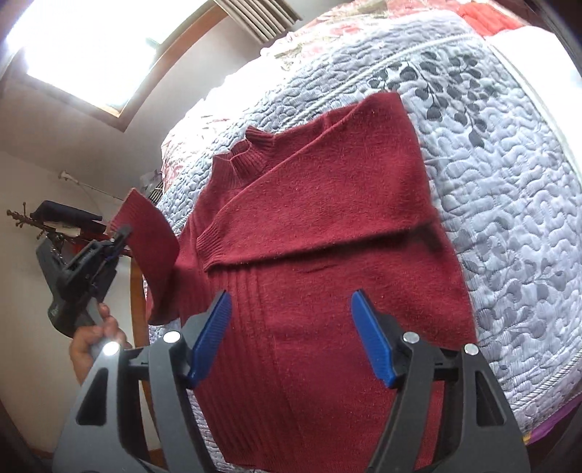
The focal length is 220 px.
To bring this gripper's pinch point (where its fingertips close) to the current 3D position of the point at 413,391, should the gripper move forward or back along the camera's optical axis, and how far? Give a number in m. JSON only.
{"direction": "back", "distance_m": 0.079}

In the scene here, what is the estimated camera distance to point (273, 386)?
26.2 cm

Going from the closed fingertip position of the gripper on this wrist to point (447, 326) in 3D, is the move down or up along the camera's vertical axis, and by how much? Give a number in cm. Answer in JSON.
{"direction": "down", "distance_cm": 5.3}

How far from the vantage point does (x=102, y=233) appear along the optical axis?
154.1 centimetres

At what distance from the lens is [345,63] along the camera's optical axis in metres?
0.263

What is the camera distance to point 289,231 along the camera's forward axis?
0.953ft

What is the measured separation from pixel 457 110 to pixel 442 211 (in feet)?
0.482

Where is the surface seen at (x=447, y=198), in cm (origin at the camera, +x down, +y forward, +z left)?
(-4.3, 19.8, -17.4)

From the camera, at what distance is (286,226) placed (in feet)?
0.966

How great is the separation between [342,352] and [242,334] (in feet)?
0.504

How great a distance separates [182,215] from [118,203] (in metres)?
2.465

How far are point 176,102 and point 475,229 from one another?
2.045 m

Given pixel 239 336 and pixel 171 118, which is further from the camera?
pixel 171 118

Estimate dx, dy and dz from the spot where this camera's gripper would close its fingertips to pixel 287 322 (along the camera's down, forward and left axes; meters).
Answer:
(0.075, 0.146, 0.004)

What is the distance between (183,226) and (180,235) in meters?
0.030

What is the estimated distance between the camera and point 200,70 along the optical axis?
124.9 centimetres

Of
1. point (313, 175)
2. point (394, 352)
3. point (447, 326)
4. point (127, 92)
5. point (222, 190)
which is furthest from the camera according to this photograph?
point (127, 92)

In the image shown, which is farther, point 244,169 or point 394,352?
point 244,169

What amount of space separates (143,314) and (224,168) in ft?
7.786

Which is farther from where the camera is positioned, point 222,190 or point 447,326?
point 222,190

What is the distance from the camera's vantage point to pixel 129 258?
2082 millimetres

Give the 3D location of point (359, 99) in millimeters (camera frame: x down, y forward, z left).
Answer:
(-194, 259, -98)

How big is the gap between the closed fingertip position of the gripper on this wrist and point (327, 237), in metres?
0.142

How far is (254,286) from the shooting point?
12.39 inches

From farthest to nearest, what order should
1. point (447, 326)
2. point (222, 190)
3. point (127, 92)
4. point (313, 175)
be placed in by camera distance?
point (127, 92) > point (222, 190) > point (313, 175) > point (447, 326)

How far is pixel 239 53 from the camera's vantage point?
1.188m

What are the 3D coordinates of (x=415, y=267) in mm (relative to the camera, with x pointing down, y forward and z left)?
(31, 203, -131)
